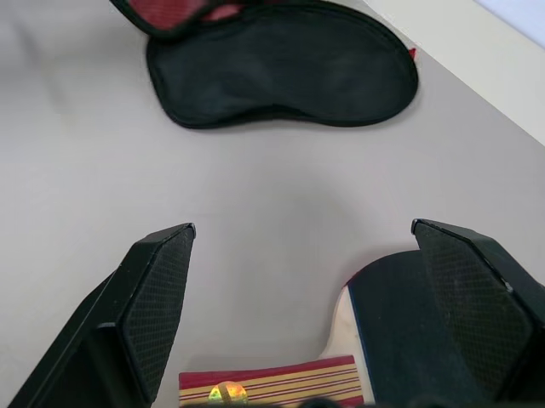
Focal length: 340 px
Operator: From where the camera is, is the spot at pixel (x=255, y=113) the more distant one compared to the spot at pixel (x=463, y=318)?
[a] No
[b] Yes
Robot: [b]
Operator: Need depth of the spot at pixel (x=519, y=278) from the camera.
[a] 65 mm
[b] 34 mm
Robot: [a]
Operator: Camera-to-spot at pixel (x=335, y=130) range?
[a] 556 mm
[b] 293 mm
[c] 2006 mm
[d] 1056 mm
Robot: [b]
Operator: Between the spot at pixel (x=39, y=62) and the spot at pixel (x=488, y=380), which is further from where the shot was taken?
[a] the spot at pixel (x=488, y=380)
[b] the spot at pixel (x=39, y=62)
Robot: [b]
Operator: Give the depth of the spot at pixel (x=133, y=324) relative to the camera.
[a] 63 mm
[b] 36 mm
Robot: [a]
